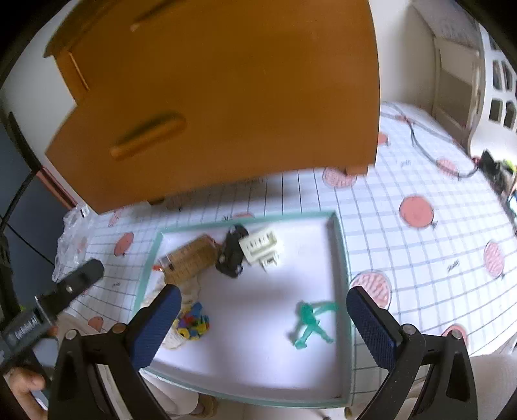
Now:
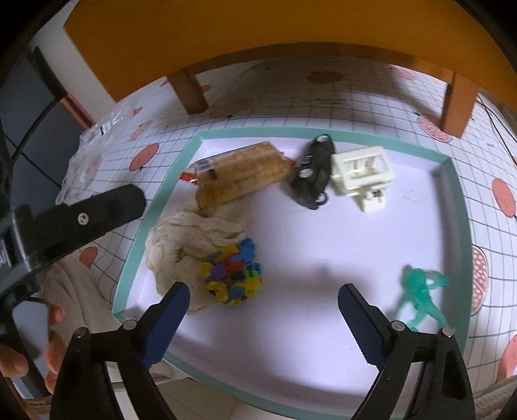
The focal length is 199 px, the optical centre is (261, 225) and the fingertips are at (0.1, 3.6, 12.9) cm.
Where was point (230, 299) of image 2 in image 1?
[191, 337]
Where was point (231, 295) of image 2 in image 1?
[191, 334]
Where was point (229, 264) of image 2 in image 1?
[186, 318]
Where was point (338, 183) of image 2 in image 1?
[245, 258]
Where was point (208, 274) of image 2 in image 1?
[177, 325]
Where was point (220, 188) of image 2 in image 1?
[176, 274]
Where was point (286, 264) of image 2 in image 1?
[222, 314]
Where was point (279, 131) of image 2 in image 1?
[210, 225]
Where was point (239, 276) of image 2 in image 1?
[195, 324]
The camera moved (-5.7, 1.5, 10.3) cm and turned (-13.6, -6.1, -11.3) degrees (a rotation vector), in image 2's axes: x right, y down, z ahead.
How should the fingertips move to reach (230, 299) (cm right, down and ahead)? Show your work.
Same point in image 1: (191, 337)
Lens distortion: too large to triangulate
Depth by eye ≈ 12.3 cm
Right of the camera ≈ -2.0 cm
Down from the camera ≈ 4.9 cm
Offset = (right, down, depth) − fingertips = (-2.0, 4.9, 12.3) − (0.1, 3.6, 12.9) = (-2.1, 1.3, -0.6) cm
Between the fingers? maybe
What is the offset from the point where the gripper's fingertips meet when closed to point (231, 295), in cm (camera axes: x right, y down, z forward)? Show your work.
Same point in image 1: (191, 334)
Lens distortion: too large to triangulate
Depth by eye ≈ 12.2 cm
Right of the camera ≈ -1.9 cm
Down from the camera ≈ 4.5 cm
Offset = (right, down, depth) − fingertips = (-1.9, 4.5, 12.2) − (0.1, 3.6, 12.9) = (-2.0, 0.9, -0.7) cm
Between the fingers? maybe
